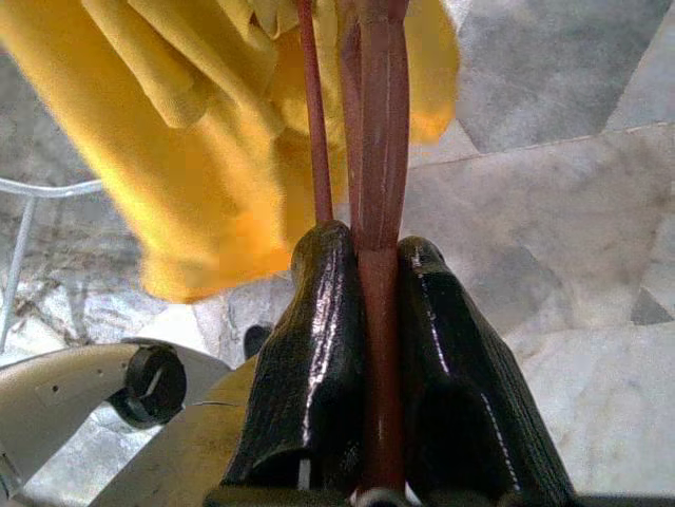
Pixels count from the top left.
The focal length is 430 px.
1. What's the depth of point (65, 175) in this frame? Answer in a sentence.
I'd estimate 100.2 cm.
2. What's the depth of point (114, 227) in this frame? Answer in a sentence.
I'd estimate 93.2 cm.
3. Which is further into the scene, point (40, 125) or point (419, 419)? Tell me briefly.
Looks like point (40, 125).
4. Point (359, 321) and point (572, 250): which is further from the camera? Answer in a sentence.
Point (572, 250), it's more distant.
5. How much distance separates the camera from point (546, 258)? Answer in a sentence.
I'd estimate 68.7 cm.
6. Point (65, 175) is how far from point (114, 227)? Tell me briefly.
Somewhere around 20.9 cm.
